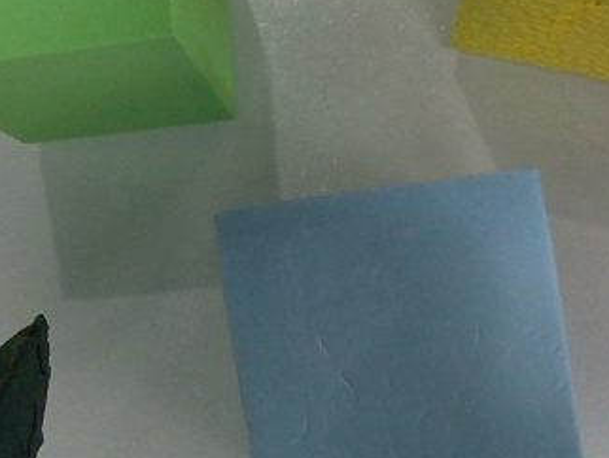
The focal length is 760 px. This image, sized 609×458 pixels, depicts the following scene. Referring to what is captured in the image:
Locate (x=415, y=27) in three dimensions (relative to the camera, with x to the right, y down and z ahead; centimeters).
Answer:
(3.1, -5.7, 21.1)

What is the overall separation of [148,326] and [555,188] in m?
0.115

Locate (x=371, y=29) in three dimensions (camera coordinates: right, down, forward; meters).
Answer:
(0.019, -0.057, 0.212)

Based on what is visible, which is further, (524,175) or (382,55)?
(382,55)

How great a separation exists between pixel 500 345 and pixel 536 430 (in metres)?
0.015

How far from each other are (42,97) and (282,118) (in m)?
0.067

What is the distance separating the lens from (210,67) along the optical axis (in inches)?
7.13

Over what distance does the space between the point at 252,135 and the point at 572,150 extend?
0.284 ft

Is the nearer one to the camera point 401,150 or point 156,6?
point 156,6

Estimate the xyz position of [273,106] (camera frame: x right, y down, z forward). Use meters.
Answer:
(-0.009, -0.035, 0.212)

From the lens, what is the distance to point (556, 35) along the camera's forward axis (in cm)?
18.0

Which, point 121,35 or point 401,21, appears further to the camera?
point 401,21

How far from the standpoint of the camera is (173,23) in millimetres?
147

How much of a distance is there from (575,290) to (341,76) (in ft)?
0.277

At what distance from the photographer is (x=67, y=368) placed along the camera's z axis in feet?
0.684

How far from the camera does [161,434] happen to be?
204 millimetres

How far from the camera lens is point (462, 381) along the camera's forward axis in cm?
13.1

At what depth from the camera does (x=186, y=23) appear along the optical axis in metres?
0.157

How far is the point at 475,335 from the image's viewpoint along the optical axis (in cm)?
13.2

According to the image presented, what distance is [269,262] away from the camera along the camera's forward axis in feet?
0.442

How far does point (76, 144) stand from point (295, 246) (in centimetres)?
10.7
